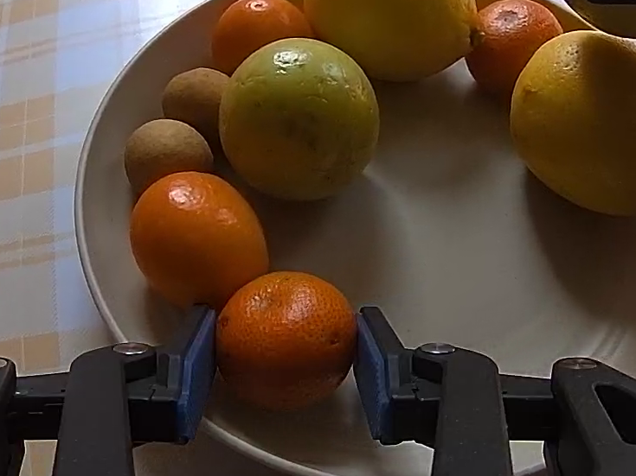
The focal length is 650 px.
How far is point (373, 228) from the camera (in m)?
0.20
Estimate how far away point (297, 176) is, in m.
0.18
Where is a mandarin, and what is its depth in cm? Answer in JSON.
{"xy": [285, 339], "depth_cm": 13.3}
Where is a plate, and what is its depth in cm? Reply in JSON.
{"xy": [467, 275], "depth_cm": 18.7}
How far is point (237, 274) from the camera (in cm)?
16.4
